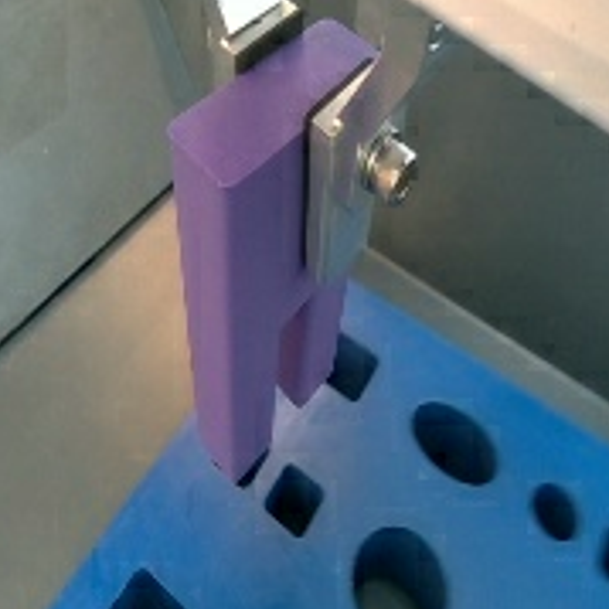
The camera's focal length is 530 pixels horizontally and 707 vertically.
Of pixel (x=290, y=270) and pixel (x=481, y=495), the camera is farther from pixel (x=481, y=495).
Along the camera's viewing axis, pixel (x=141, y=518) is 248 millimetres out.
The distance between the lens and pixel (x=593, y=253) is 329 millimetres.
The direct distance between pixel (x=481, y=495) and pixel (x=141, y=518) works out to 164 millimetres.
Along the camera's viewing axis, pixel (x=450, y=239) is 379 millimetres out.
